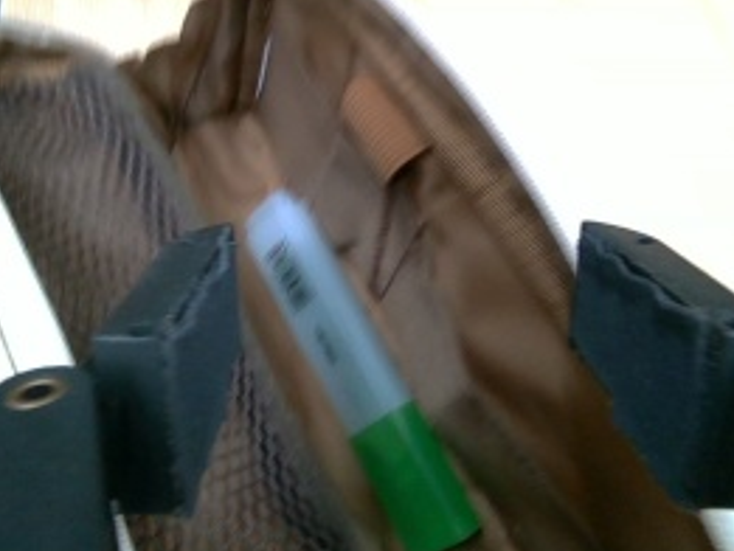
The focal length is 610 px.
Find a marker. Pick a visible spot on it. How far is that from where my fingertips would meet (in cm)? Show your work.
Where the fingertips would meet: pixel (401, 257), depth ≈ 11.2 cm
Marker: pixel (350, 372), depth ≈ 18.9 cm
Ahead = object depth - fingertip depth = 18.9 - 11.2 = 7.7 cm
Right of the fingertips ≈ -1.0 cm
Down from the fingertips ≈ 4.0 cm
Distance = √(ahead² + right² + down²) = √(7.7² + (-1.0)² + 4.0²) = 8.7 cm
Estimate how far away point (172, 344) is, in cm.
6.7
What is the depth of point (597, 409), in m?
0.100
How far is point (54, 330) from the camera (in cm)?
10.8
